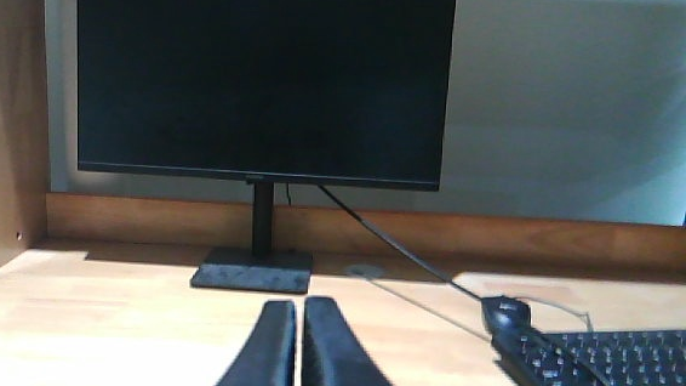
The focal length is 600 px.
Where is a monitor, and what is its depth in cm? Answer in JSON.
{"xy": [258, 71], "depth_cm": 89.1}
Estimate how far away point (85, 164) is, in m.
0.918
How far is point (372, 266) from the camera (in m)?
1.004
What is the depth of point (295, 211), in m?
1.043
